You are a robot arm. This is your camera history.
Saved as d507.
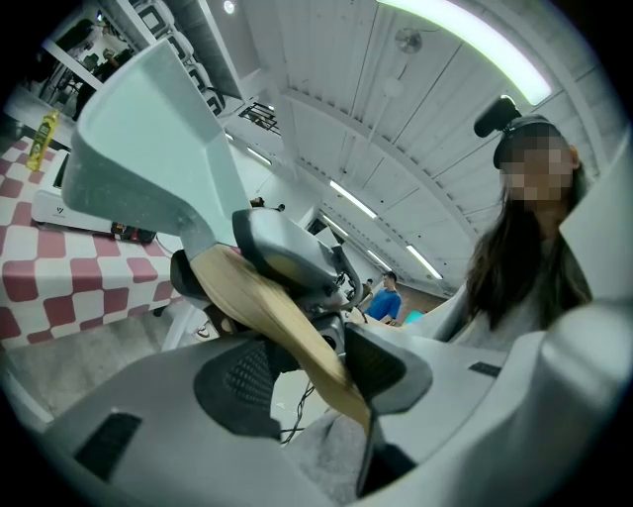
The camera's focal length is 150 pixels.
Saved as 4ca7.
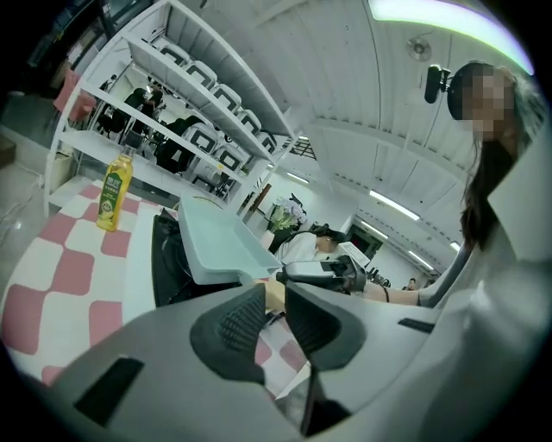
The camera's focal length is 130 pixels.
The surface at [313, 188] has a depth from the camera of 16.0 feet.
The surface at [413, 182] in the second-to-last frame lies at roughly 6.3 feet from the camera.
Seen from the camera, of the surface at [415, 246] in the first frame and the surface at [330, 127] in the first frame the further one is the surface at [415, 246] in the first frame.
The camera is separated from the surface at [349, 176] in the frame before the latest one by 9.7 feet.
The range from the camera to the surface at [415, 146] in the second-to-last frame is 4.6 feet.
